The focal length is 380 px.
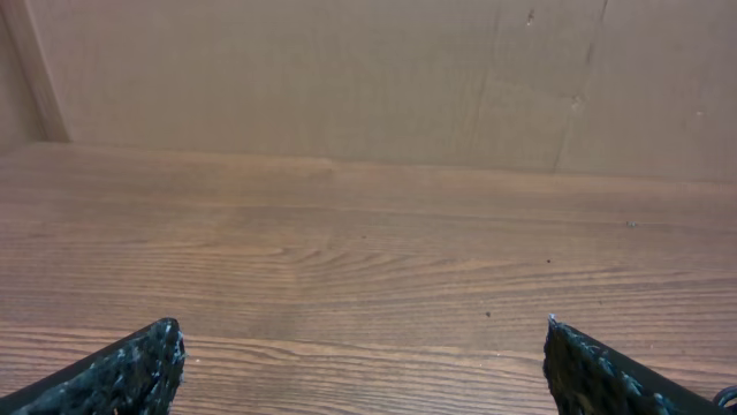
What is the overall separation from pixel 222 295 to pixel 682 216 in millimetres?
596

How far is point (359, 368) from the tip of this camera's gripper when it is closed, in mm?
204

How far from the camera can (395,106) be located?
1.915 ft

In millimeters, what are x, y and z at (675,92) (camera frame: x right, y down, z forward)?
(464, -175, 563)

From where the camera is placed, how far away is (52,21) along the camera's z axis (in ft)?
1.768

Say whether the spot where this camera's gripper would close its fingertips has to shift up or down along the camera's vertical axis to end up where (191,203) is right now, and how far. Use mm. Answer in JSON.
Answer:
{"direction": "up", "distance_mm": 40}

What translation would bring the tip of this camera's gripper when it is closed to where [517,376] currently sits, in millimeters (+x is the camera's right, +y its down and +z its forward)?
(113, 93, 186)

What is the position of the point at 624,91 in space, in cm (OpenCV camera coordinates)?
(38.8, -17.7, 56.5)

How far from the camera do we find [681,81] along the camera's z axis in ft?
1.822

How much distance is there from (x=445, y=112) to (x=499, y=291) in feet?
1.053

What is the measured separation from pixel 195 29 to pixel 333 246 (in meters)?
0.389

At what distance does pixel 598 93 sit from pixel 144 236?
0.650 metres

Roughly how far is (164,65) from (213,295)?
40.9cm

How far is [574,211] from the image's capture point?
1.671 ft

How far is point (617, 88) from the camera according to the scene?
562mm

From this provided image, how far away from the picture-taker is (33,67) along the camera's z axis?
1.875 feet

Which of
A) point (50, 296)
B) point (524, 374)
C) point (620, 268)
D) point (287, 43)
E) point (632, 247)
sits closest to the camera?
point (524, 374)

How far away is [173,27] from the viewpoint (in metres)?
0.537

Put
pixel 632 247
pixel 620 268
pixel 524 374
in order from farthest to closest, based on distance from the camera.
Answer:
1. pixel 632 247
2. pixel 620 268
3. pixel 524 374

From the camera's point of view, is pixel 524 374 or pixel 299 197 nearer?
pixel 524 374

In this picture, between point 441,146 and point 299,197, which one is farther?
point 441,146

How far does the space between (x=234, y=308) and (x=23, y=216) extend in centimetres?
31.3

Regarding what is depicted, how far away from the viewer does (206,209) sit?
1.531 feet

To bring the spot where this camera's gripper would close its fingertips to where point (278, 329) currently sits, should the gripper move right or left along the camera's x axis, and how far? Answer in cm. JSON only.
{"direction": "left", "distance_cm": 7.5}

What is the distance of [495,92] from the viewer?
0.570m

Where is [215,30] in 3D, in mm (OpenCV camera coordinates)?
(-222, -256, 538)

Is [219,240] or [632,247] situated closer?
[219,240]
